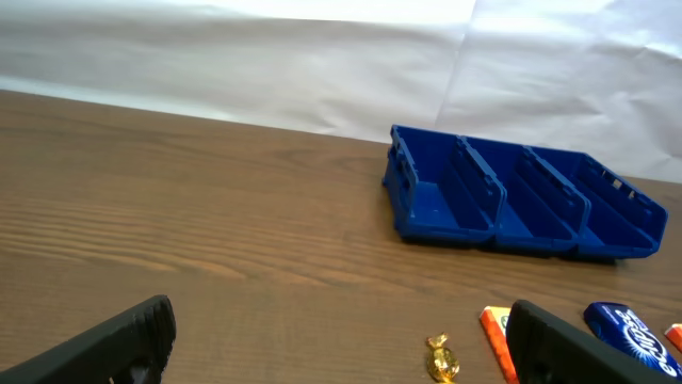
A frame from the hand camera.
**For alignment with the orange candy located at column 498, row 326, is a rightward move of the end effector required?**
yes

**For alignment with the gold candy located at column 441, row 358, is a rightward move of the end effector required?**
yes

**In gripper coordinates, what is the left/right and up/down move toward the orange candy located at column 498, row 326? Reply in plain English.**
Aligning the claw with the orange candy located at column 498, row 326 in the gripper's frame takes 13.3 cm right and 16.3 cm down.

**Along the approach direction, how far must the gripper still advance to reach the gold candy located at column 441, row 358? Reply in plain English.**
In the gripper's forward direction, the gap from the tips to the gold candy located at column 441, row 358 measures 11.3 cm.

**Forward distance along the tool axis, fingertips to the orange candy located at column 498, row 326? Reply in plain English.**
Projected onto the approach axis, the distance from the fingertips to the orange candy located at column 498, row 326 comes to 15.2 cm.

